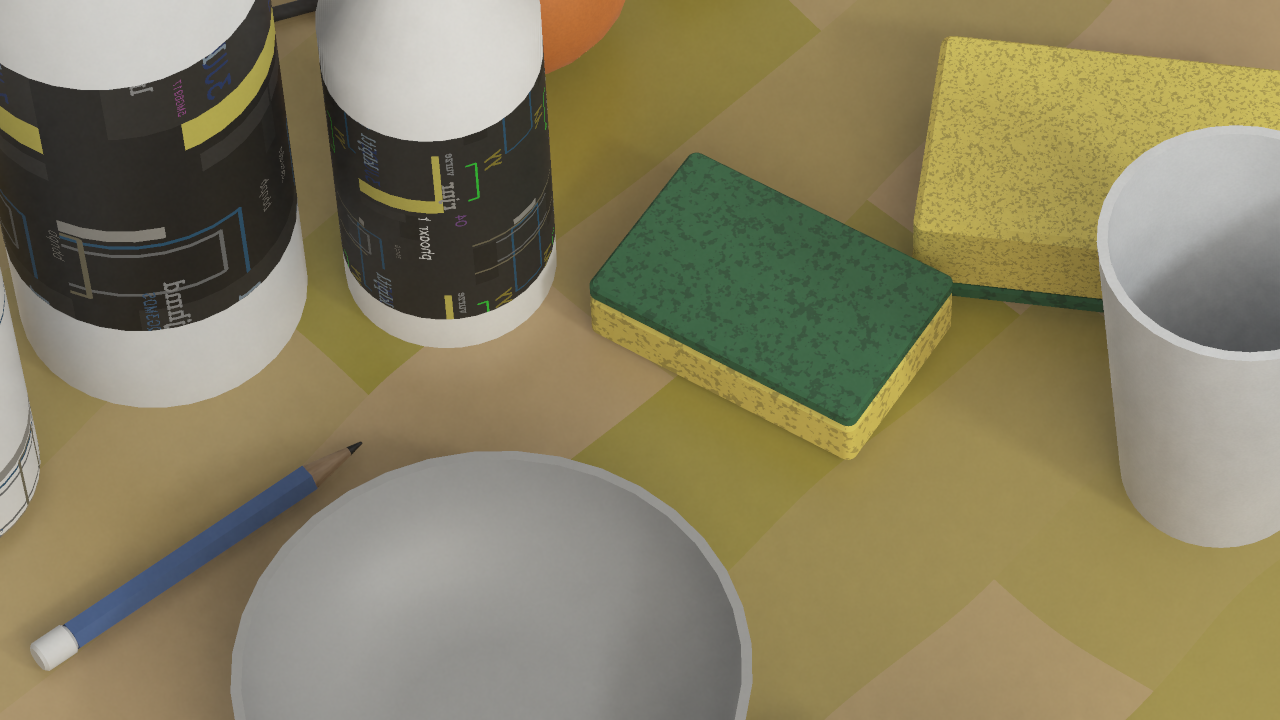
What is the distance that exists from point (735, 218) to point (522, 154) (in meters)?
0.084

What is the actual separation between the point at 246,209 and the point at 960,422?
0.222 metres

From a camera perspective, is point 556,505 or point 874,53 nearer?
point 556,505

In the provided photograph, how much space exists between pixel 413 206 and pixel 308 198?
9.8 centimetres

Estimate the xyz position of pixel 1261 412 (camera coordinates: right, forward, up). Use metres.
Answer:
(0.173, 1.447, -0.015)

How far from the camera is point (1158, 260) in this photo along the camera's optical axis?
1495 millimetres

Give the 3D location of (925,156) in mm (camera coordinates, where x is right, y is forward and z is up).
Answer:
(86, 1563, 61)

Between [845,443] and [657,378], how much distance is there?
0.065 metres

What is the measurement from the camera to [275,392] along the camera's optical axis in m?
1.560

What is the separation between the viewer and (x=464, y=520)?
4.948 ft

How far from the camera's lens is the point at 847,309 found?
1542mm

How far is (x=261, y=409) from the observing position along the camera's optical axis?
1556mm

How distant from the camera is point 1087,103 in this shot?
5.154ft

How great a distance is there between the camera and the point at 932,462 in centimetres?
154.0

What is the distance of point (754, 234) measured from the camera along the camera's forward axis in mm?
1558

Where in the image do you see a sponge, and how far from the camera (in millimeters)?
(771, 305), 1543 millimeters

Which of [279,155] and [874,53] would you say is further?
[874,53]
